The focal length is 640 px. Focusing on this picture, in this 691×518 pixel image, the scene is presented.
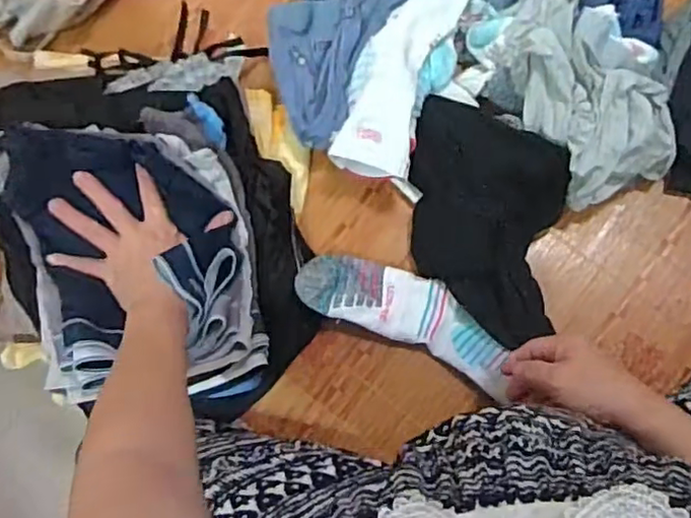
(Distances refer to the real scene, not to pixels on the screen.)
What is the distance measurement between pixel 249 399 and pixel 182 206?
208mm

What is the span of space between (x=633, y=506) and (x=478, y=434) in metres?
0.12

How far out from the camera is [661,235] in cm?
67.9

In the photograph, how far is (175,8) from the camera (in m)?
0.79

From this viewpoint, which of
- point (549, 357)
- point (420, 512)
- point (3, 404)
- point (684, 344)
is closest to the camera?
point (420, 512)

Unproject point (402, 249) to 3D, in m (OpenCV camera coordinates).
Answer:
(0.063, -0.010, 0.699)

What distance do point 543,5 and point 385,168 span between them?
0.22 m

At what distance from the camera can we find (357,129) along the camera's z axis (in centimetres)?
65.1

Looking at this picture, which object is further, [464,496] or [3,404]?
[3,404]

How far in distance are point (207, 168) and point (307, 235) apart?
0.419 feet

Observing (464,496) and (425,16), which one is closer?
(464,496)

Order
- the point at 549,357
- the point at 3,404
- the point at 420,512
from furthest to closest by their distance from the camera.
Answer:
the point at 3,404 → the point at 549,357 → the point at 420,512

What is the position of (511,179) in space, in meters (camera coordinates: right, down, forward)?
(0.168, -0.079, 0.636)

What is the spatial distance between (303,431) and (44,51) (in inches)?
20.35

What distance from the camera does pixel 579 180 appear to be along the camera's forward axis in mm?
618

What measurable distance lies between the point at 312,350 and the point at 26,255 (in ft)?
0.97

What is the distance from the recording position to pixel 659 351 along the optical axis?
0.65m

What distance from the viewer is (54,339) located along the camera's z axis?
0.60 m

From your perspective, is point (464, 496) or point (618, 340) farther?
point (618, 340)

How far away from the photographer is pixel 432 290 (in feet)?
2.20

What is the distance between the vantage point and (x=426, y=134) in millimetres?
665

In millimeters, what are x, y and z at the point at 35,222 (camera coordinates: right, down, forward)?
(-297, -32, 658)

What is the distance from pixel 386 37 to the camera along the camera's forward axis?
654mm
